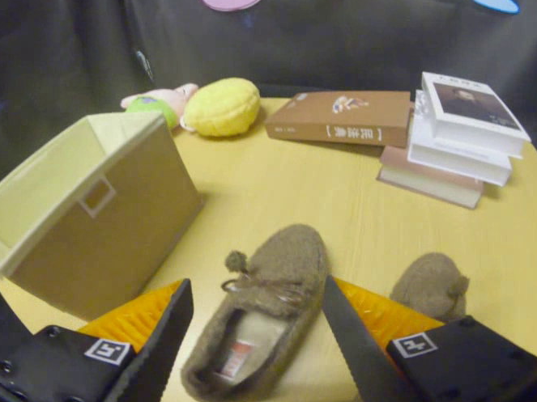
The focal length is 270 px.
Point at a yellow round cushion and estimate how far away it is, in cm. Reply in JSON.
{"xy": [223, 107], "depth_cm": 51.2}
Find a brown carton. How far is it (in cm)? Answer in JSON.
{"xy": [335, 116], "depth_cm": 46.0}
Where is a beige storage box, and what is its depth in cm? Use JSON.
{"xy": [83, 220], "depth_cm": 20.9}
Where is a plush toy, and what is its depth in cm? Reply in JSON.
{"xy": [159, 100], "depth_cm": 57.8}
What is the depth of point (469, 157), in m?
0.30
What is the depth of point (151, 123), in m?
0.29
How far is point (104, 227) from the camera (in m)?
0.24
